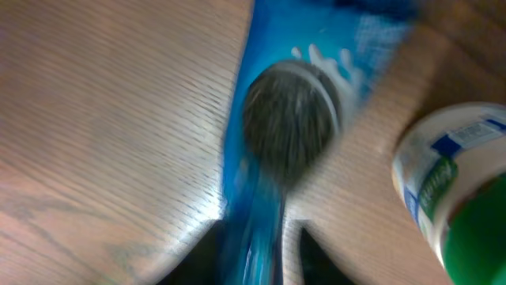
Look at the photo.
Operator: Scanning the photo bottom row first and moving up, which gets encountered earlier, the green lid at column 475, row 245 or the blue biscuit packet at column 341, row 35?
A) the blue biscuit packet
B) the green lid
Robot: B)
Operator: After exchanging the positions of the blue biscuit packet at column 341, row 35 and the green lid at column 475, row 245, would the camera see the green lid at column 475, row 245 as the more distant of the two?
A) yes
B) no
Robot: A)
Operator: If a cover slid in from the right edge of the image, would the green lid at column 475, row 245 be hidden before or after the blue biscuit packet at column 341, row 35?
A) before
B) after
Robot: A)
Operator: Using pixel coordinates with the origin at the top-left corner, does the blue biscuit packet at column 341, row 35 have a smaller x value than the green lid at column 475, row 245?
A) no
B) yes
Robot: B)
Operator: Using screen coordinates where y increases downward, is the dy needed to move a cursor from the green lid at column 475, row 245 to the blue biscuit packet at column 341, row 35 negative or positive?
A) positive
B) negative
Robot: B)
